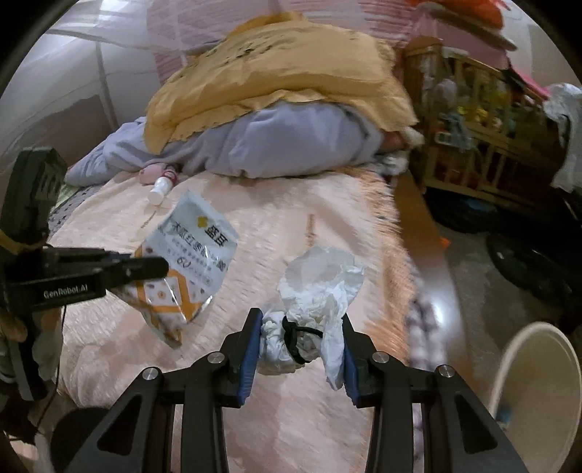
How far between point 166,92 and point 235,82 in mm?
267

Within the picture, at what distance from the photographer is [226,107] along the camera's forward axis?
0.387 metres

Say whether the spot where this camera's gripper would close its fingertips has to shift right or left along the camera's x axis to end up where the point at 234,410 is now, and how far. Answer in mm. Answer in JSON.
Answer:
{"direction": "left", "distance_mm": 49}

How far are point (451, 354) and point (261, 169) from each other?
1.215 ft

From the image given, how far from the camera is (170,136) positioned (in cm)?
47.2

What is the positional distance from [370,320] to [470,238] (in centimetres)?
104.1

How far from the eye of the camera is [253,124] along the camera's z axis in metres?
0.312

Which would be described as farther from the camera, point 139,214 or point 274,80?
point 139,214

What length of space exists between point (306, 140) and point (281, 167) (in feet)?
0.210

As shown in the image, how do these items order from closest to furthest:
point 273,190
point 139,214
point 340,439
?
1. point 340,439
2. point 273,190
3. point 139,214

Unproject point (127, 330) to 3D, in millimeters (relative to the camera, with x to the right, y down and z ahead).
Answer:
(-221, 97, 229)

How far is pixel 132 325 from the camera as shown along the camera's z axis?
0.235 metres

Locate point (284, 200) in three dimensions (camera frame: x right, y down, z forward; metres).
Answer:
(-0.013, -0.091, 0.351)

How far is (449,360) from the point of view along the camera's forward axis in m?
0.158

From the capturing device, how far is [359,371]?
0.070m

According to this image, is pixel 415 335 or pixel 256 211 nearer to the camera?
pixel 415 335

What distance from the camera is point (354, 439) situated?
12.5 cm

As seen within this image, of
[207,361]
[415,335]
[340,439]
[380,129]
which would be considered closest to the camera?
[207,361]

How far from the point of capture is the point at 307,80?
11.61 inches

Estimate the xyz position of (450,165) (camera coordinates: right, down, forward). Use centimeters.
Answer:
(66.6, -39.2, 71.6)

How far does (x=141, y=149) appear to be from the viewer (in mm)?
531

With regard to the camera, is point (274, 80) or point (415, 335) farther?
point (274, 80)

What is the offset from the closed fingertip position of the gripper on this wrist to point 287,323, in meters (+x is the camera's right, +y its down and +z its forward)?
(-0.004, -0.005, -0.026)

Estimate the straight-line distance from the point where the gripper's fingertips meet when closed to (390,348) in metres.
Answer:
0.097

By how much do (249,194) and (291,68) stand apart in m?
0.253

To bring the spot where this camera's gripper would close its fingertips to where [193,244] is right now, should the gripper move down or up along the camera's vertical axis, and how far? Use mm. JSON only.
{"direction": "up", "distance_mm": 48}

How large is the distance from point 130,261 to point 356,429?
0.701ft
